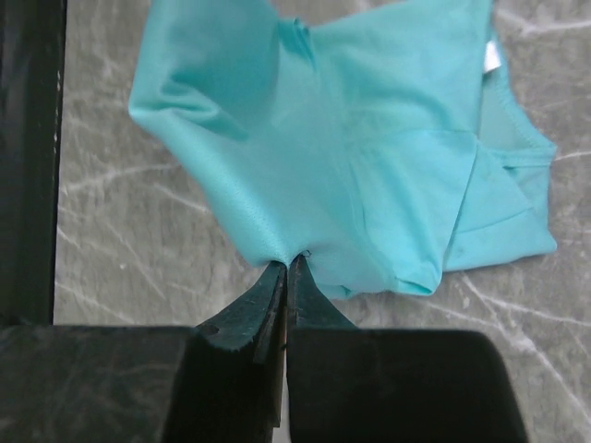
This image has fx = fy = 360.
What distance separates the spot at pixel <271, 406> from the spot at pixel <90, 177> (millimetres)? 363mm
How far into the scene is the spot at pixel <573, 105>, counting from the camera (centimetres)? 29.8cm
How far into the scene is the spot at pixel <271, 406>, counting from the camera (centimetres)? 6.5cm
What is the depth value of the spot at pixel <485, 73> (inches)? 11.7in
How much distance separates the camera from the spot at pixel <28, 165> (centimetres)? 36.4cm
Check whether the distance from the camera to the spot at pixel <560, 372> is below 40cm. Yes
